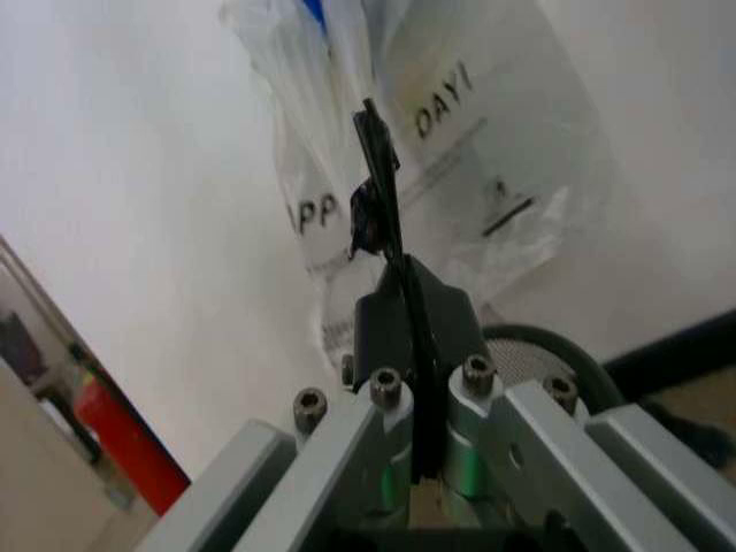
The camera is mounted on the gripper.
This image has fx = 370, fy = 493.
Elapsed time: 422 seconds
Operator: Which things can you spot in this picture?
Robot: Clear plastic bag, gripper, dark scrap, white surface, red cylinder
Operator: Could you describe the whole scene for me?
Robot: A metal gripper reaches over a white surface, with a thin dark scrap at its tips. Behind it lies a crumpled clear plastic bag with black printing. Off the edge of the surface at the lower left, a red cylinder stands in the blurry background.
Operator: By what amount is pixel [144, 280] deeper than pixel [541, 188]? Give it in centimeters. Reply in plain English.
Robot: Around 26.0 cm, I think.
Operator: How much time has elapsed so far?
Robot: So far, 422 seconds have elapsed.
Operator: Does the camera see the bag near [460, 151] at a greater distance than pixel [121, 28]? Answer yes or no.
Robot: no
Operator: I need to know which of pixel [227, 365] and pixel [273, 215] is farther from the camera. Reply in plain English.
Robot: It would be pixel [227, 365].
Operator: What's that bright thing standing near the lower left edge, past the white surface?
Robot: A red cylinder, perhaps a fire extinguisher
